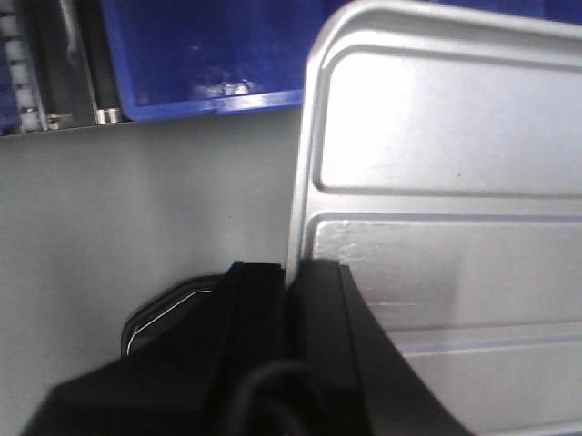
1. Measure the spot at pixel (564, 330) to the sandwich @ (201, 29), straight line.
I don't see a sandwich.
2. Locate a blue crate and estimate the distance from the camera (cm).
(201, 54), 80.8 centimeters
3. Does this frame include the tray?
Yes
